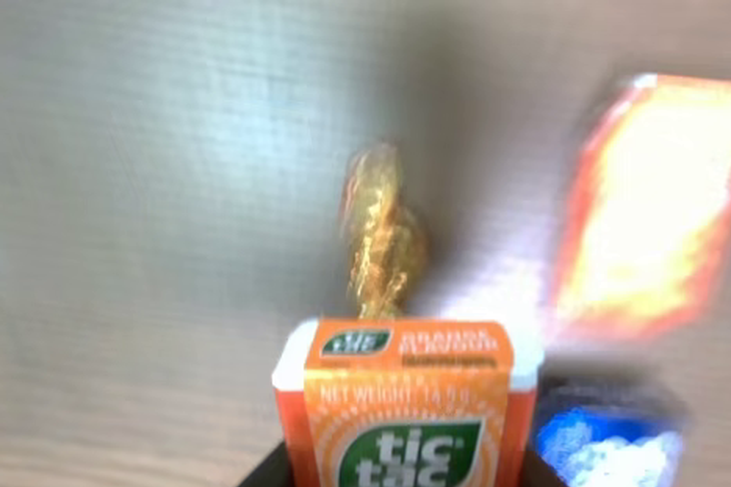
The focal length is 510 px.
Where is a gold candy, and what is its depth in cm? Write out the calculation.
Location: (381, 243)
Endpoints: (345, 234), (420, 227)
Size in pixels = √((420 - 345)² + (234 - 227)²) = 75 px
True size ≈ 2.1 cm
Distance from the camera = focal length · true size / size in pixels = 510 · 2.1 / 75 = 14.3 cm
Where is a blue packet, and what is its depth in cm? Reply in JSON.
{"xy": [612, 461], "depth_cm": 16.3}
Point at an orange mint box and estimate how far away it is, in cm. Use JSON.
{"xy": [407, 439], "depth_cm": 6.8}
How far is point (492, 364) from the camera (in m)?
0.07
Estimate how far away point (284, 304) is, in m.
0.15
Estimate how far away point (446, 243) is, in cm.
14.5
